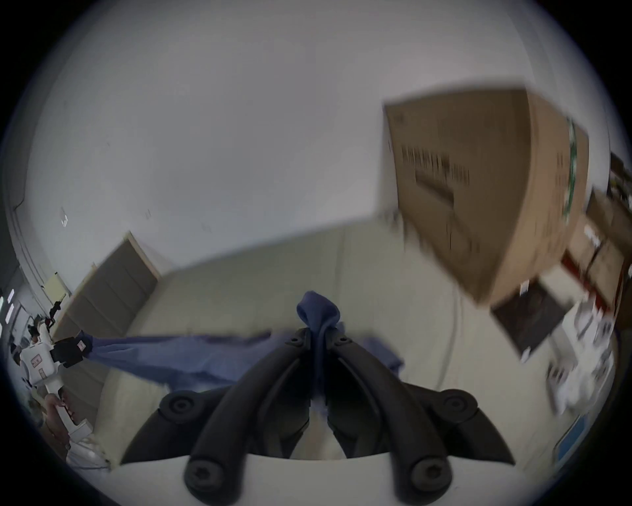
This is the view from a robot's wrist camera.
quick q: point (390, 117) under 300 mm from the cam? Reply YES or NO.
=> NO
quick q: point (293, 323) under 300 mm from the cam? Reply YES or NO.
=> NO
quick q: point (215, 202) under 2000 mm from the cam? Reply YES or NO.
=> YES
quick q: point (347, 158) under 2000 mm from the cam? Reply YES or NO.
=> YES
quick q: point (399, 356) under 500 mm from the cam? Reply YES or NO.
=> YES
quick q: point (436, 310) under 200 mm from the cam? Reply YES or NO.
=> NO
